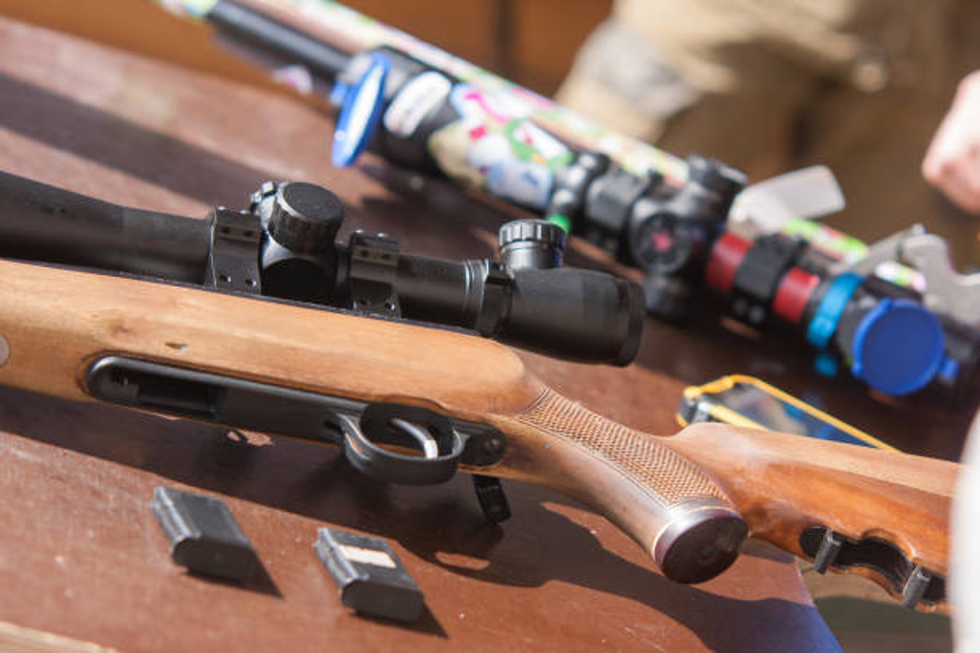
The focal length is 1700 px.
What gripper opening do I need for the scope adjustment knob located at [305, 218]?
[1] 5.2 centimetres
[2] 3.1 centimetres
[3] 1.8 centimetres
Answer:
2
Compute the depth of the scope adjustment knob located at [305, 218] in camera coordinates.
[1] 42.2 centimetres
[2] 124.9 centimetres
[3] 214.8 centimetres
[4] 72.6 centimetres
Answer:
4
